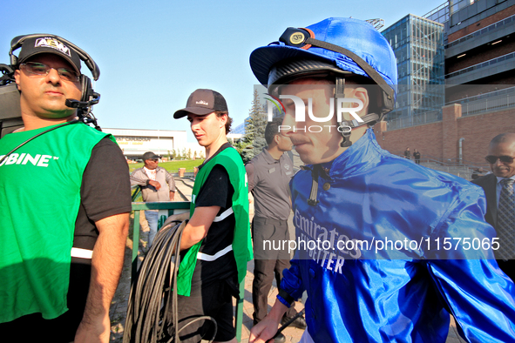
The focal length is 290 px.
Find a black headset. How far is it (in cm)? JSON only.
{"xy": [84, 79], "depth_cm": 80.2}
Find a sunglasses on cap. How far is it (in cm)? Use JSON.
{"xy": [46, 70], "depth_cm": 73.6}
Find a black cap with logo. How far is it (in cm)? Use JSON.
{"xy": [50, 49], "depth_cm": 71.3}
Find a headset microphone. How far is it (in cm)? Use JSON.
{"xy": [83, 103], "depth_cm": 76.1}
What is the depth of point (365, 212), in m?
0.455
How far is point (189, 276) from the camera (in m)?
0.813
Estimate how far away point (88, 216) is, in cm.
67.1
